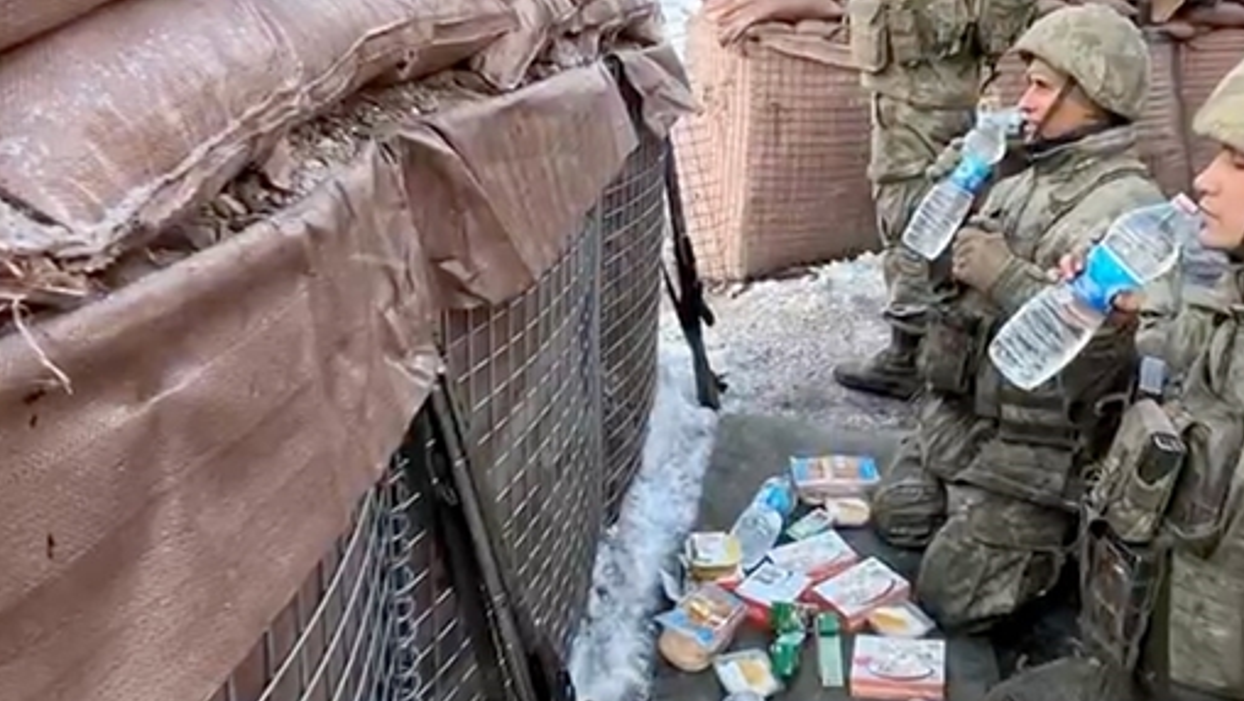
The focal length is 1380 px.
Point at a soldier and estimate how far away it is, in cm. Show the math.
Pixel: (1005, 261)
Edges: (951, 628), (1093, 6)
Span in pixels = √((1093 - 951)² + (628 - 6)²) = 638 px
Real span ≈ 112.5 cm
Distance from the camera = focal length · real span / span in pixels = 1380 · 112.5 / 638 = 243.3 cm
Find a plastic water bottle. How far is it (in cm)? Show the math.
Pixel: (1093, 292)
Edges: (1002, 373), (1193, 204)
Span in pixels = √((1193 - 1002)² + (373 - 204)²) = 255 px
Real span ≈ 32.8 cm
Distance from the camera = focal length · real span / span in pixels = 1380 · 32.8 / 255 = 177.5 cm
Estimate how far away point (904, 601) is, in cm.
241.9
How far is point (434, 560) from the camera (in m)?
1.528
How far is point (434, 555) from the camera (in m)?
1.523
